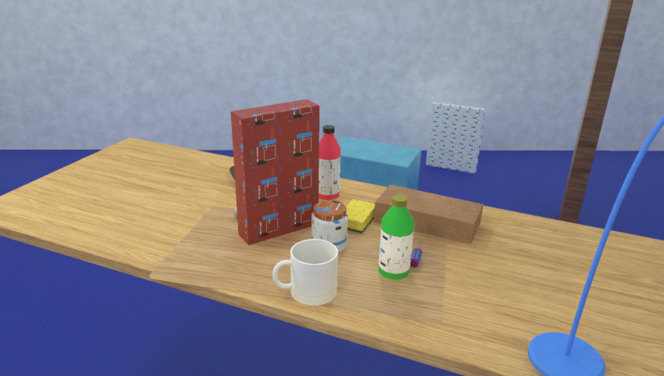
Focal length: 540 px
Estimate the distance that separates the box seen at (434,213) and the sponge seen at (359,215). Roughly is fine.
18 cm
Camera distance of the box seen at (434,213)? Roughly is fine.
126 cm
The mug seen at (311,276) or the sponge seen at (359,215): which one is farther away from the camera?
The sponge
